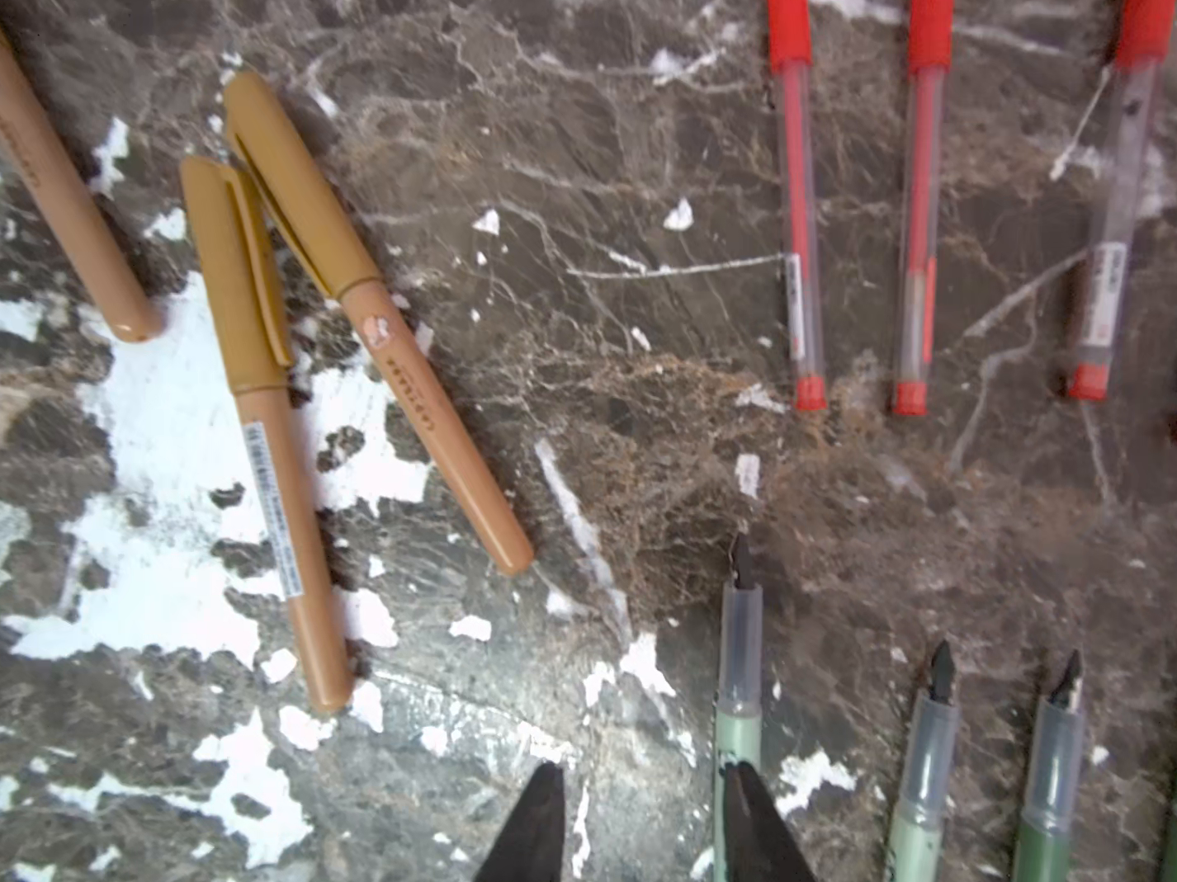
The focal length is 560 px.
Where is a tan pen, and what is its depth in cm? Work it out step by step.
Pixel: (313, 221)
Endpoints: (231, 81), (515, 572)
Size in pixels = sqrt((515 - 231)**2 + (572 - 81)**2) = 567 px
Actual size ~ 13.8 cm
Depth = focal length * actual size / size in pixels = 560 * 13.8 / 567 = 13.6 cm
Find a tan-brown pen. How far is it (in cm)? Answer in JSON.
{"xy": [219, 194], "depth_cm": 14.1}
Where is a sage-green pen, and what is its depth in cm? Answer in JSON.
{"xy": [935, 720], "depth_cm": 14.6}
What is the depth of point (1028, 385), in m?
0.15
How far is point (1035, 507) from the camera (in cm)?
15.3
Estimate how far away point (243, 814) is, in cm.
15.4
